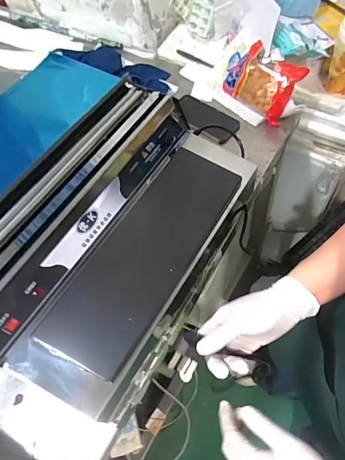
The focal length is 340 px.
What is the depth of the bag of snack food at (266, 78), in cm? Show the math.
Endpoints: (229, 61), (291, 97)
Physical span ≈ 16.1 cm
Span in the image = √((291 - 229)² + (97 - 61)²) = 72 px
Distance from the camera = focal length · physical span / span in the image = 340 · 16.1 / 72 = 76.0 cm
